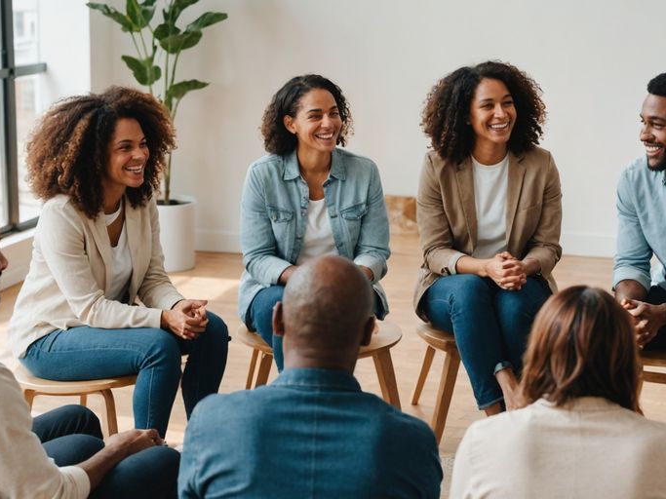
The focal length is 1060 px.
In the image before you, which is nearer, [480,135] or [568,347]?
[568,347]

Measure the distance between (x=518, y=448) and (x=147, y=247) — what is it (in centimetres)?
168

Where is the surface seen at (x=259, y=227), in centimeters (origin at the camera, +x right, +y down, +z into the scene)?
(-22, -7, 326)

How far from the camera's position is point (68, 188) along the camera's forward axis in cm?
287

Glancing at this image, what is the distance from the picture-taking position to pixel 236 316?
189 inches

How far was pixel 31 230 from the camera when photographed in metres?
5.64

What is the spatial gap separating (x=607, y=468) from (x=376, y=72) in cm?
454

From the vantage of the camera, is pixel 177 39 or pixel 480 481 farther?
pixel 177 39

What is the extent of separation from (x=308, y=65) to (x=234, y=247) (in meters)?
1.13

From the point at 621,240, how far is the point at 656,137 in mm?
348

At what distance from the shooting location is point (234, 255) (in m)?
6.11

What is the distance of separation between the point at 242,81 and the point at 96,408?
2.73 metres

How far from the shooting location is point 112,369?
2.73 metres

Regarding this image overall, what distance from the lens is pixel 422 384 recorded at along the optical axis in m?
3.63

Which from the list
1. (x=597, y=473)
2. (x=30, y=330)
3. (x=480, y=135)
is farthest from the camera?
(x=480, y=135)

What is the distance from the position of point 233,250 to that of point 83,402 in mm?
2840

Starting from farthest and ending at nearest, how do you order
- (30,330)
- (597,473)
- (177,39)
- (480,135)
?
1. (177,39)
2. (480,135)
3. (30,330)
4. (597,473)

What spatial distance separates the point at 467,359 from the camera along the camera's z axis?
2954 millimetres

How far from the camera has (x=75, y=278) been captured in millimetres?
2822

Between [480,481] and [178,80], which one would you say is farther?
[178,80]

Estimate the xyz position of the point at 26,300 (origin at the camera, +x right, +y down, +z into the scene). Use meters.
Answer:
(-0.81, 0.14, 2.88)

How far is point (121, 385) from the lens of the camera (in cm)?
275

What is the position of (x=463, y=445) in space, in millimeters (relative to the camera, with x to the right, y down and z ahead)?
(210, 316, 1705)
